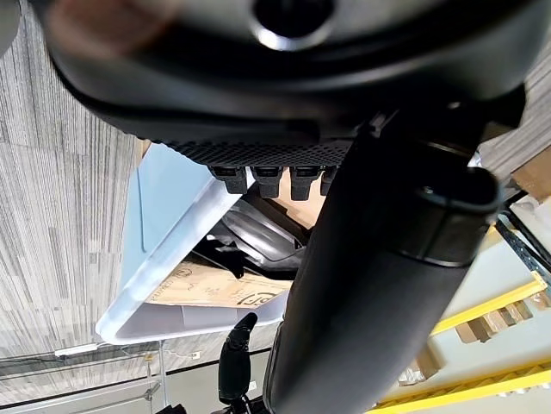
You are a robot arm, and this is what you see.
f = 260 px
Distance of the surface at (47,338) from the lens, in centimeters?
127.6 centimeters

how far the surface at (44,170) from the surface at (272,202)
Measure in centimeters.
64.4 centimeters

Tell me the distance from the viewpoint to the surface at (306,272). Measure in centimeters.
6.7 centimeters

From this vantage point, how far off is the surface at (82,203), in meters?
0.731 meters

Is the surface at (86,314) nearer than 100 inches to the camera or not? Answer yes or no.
yes

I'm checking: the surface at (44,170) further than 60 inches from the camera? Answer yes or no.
no

